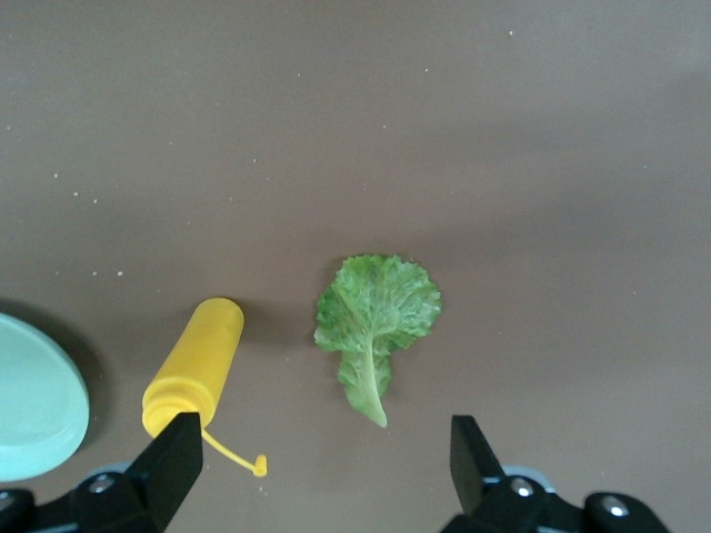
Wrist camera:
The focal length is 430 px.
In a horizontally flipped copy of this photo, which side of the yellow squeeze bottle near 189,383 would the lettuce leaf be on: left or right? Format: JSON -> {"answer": "left"}
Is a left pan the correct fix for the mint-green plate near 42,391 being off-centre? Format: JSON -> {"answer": "yes"}
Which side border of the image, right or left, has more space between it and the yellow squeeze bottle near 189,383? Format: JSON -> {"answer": "right"}
